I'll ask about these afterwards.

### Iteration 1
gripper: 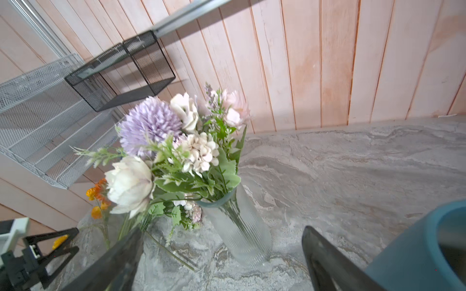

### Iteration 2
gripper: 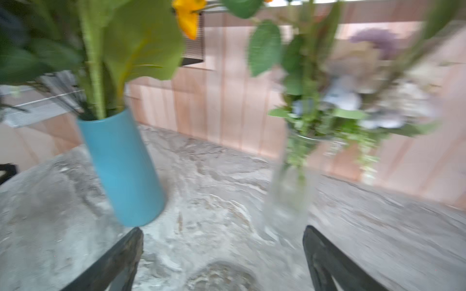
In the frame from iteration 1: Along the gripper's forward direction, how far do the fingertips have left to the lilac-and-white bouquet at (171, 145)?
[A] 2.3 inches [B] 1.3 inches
A
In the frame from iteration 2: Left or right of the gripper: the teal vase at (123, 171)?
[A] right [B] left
B
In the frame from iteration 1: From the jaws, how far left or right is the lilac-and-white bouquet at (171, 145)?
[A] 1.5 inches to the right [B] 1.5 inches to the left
B
